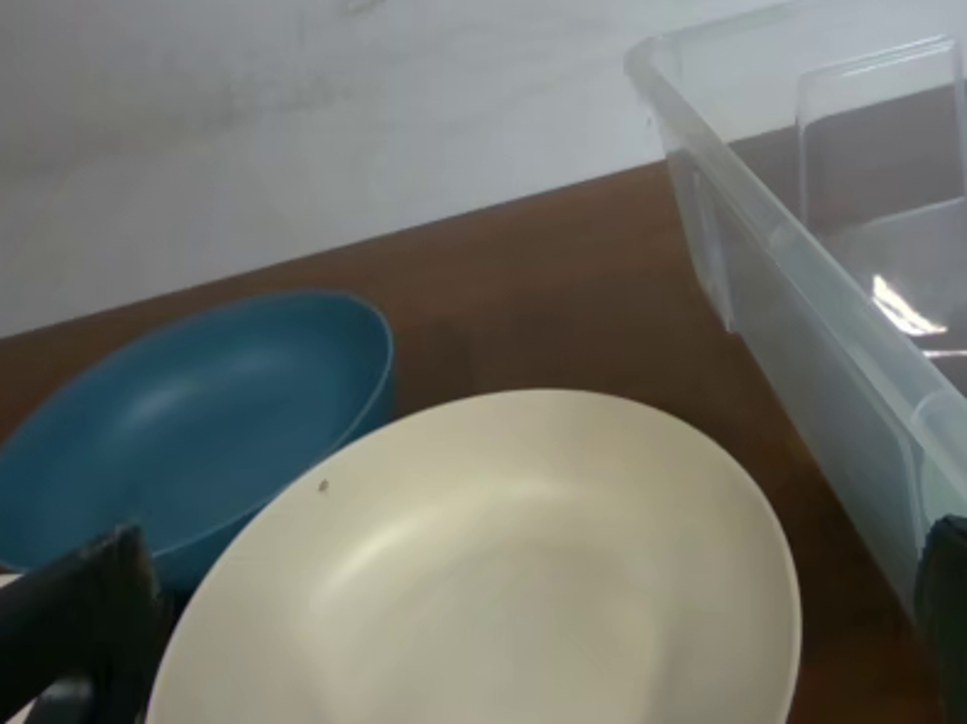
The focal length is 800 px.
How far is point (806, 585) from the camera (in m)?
0.283
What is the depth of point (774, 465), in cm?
33.4
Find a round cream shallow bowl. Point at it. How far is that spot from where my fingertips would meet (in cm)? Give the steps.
Where the fingertips would meet: pixel (540, 566), depth ≈ 9.5 cm
Round cream shallow bowl: pixel (521, 565), depth ≈ 31.2 cm
Forward = object depth - fingertip depth = 31.2 - 9.5 = 21.7 cm
Right of the fingertips ≈ -1.0 cm
Down from the fingertips ≈ 7.7 cm
Total distance = sqrt(forward^2 + right^2 + down^2) = sqrt(21.7^2 + (-1.0)^2 + 7.7^2) = 23.0 cm
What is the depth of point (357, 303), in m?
0.435
